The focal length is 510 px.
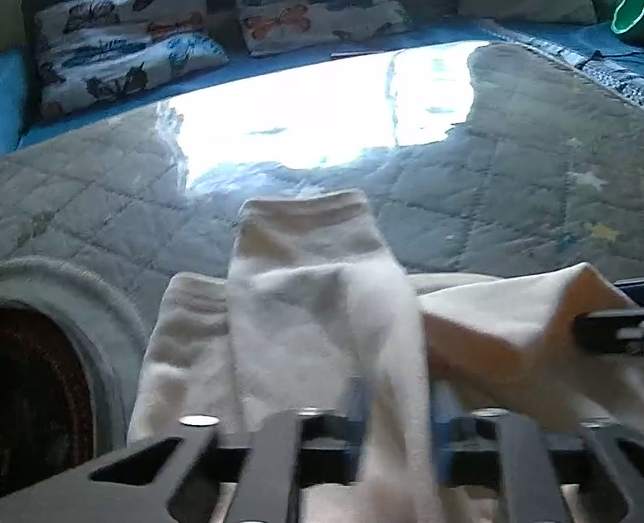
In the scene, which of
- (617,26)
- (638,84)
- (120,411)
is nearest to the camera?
(120,411)

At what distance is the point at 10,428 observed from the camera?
20.5 cm

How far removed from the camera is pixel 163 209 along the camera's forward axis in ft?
1.048

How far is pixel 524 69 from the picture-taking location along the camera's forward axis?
0.465 m

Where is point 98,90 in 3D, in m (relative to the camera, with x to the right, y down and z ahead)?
(-0.665, -0.490, 1.300)

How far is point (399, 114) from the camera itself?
1.285 ft

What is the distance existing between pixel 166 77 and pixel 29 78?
0.502 m

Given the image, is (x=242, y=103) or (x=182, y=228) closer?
(x=182, y=228)

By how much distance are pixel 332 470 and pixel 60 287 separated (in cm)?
24.2

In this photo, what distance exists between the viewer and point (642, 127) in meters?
0.364

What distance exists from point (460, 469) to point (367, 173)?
257 mm

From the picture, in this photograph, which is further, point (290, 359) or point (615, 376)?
point (290, 359)

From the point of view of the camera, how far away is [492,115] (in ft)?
1.256

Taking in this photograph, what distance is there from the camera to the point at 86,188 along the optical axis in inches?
13.88

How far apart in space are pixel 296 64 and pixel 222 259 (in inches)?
51.80

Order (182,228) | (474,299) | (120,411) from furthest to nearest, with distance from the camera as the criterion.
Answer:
1. (182,228)
2. (120,411)
3. (474,299)

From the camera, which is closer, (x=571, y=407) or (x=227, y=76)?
(x=571, y=407)

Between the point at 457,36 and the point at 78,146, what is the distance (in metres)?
1.497

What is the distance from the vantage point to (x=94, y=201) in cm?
33.8

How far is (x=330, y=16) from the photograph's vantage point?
157.9cm

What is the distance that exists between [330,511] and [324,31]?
65.45 inches

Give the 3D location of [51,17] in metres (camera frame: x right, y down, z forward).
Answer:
(-0.941, -0.809, 1.366)

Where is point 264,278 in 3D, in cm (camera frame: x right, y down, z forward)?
(-2.7, 0.8, 23.8)
